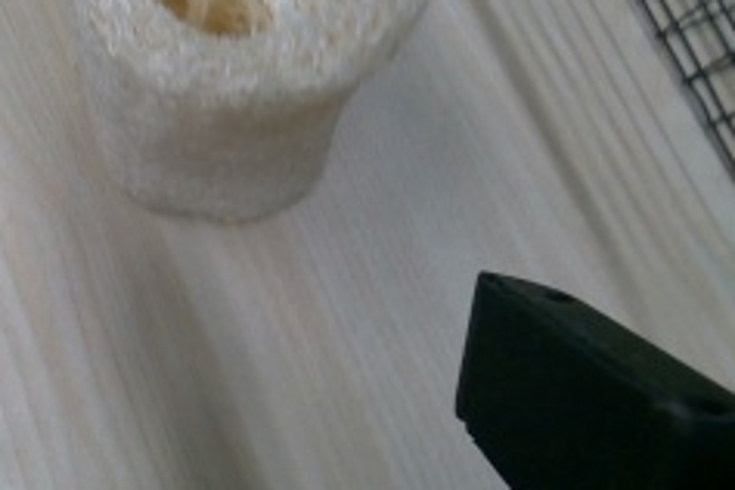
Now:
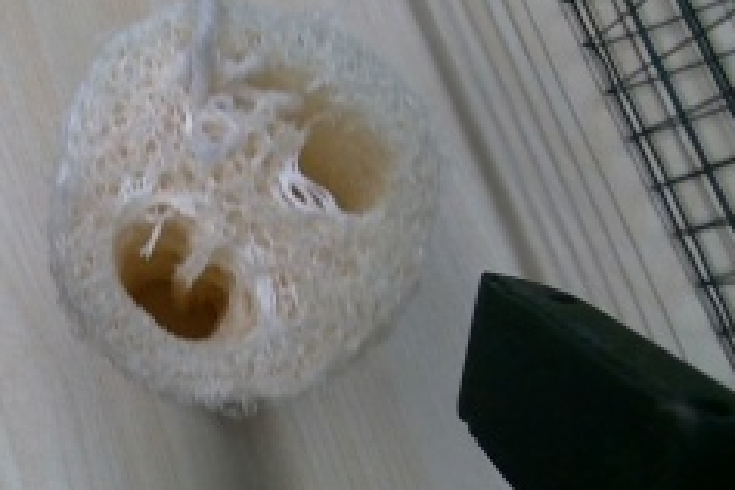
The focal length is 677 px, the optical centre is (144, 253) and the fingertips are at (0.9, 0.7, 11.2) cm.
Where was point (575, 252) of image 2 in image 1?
[564, 64]
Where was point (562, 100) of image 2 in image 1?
out of view
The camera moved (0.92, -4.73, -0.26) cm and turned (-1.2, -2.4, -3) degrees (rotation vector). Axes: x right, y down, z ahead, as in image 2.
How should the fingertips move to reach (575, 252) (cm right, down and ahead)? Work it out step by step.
In image 1: (564, 64)
Lens distortion: small
With the camera's turn undone = (564, 64) rotated by (1.2, 2.4, 3) degrees = (617, 67)
Disparity in y = 67 - 252 = -185 px
Pixels from centre = 67 - 253 = -186 px
Depth = (focal length * move down - pixels from centre * move ahead) / disparity = (677 * (-4.73) - (-186) * (-0.26)) / (-185) = (-3202.21 - 48.36) / (-185) = -3250.57 / (-185) = 17.6 cm
Right of the camera = (x - centre x) * depth / focal length = (575 - 144) * 17.6 / 677 = 11.2 cm
Down from the camera = (y - centre y) * depth / focal length = (252 - 253) * 17.6 / 677 = 0.0 cm
From the fingertips = (right, down, depth) - fingertips = (11.2, 0.0, 17.6) - (0.9, 0.7, 11.2) = (10.3, -0.7, 6.4) cm
Between the fingers? no
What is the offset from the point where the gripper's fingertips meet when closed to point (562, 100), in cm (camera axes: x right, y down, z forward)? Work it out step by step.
In image 1: out of view, so can't triangulate
Depth ~ 17.8 cm
Right of the camera = (x - centre x) * depth / focal length = (562 - 144) * 17.8 / 677 = 11.0 cm
Down from the camera = (y - centre y) * depth / focal length = (100 - 253) * 17.8 / 677 = -4.0 cm
From the fingertips = (right, down, depth) - fingertips = (11.0, -4.0, 17.8) - (0.9, 0.7, 11.2) = (10.1, -4.7, 6.6) cm
Between the fingers? no
